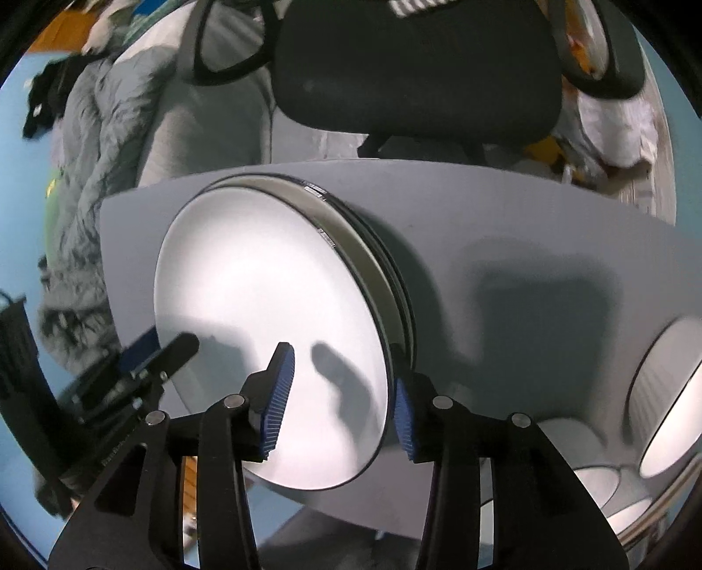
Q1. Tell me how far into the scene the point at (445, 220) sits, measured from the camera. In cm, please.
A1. 12.3

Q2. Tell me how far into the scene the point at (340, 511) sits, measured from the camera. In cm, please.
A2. 23.7

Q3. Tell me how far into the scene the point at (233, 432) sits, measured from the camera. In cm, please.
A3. 6.4

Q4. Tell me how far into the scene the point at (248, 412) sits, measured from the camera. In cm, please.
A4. 7.3

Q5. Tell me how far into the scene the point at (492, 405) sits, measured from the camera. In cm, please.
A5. 13.8

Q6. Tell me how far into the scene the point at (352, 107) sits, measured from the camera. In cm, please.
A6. 32.8

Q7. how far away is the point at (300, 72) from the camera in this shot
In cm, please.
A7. 32.7

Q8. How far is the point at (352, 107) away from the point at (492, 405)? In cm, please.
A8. 38.5

